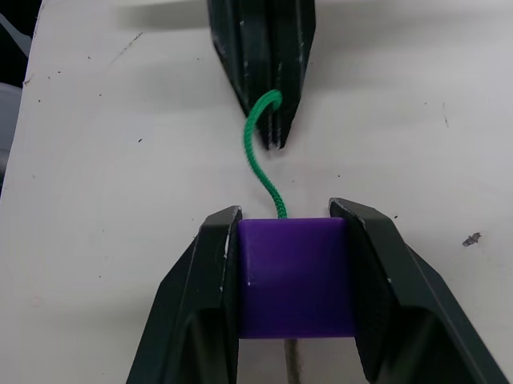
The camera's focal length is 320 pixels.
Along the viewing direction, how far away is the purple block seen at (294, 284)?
About 7.6 cm.
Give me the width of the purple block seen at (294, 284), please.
2.6 cm, roughly.
